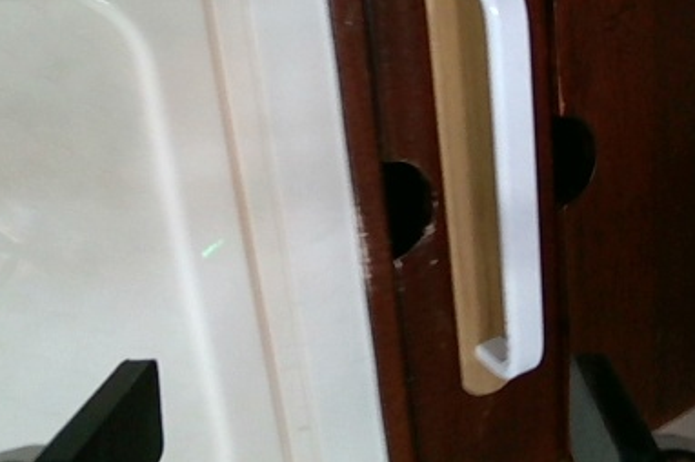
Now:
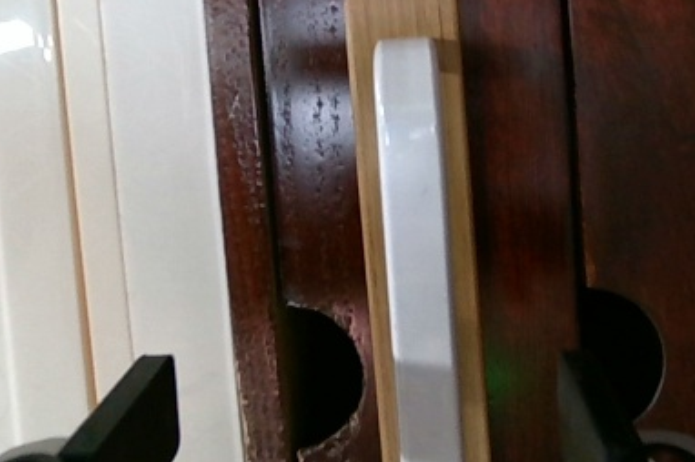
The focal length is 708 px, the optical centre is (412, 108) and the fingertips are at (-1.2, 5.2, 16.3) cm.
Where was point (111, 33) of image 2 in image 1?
out of view
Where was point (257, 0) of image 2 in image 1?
out of view
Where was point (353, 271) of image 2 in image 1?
[428, 132]
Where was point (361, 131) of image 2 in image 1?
[437, 32]
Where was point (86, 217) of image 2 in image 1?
[236, 120]
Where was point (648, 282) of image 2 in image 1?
[590, 109]
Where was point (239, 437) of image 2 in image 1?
[358, 260]
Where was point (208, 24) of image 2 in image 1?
out of view
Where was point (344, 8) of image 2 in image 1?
out of view
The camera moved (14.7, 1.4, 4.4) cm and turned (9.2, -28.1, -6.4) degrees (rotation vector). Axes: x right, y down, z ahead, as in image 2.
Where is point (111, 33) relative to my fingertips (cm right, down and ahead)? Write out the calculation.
In image 1: out of view, so can't triangulate
Estimated depth ≈ 19.0 cm
Right of the camera = (x - centre x) × depth / focal length = (111 - 412) × 19.0 / 708 = -8.1 cm
Down from the camera = (y - centre y) × depth / focal length = (33 - 108) × 19.0 / 708 = -2.0 cm
From the fingertips = (right, down, depth) - fingertips = (-8.1, -2.0, 19.0) - (-1.2, 5.2, 16.3) = (-6.9, -7.2, 2.7) cm
Is that point where the fingertips would close? no
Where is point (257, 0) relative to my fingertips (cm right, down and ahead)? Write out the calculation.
In image 1: out of view, so can't triangulate
Estimated depth ≈ 18.9 cm
Right of the camera = (x - centre x) × depth / focal length = (257 - 412) × 18.9 / 708 = -4.1 cm
Down from the camera = (y - centre y) × depth / focal length = (0 - 108) × 18.9 / 708 = -2.9 cm
From the fingertips = (right, down, depth) - fingertips = (-4.1, -2.9, 18.9) - (-1.2, 5.2, 16.3) = (-2.9, -8.1, 2.6) cm
Is that point where the fingertips would close? no
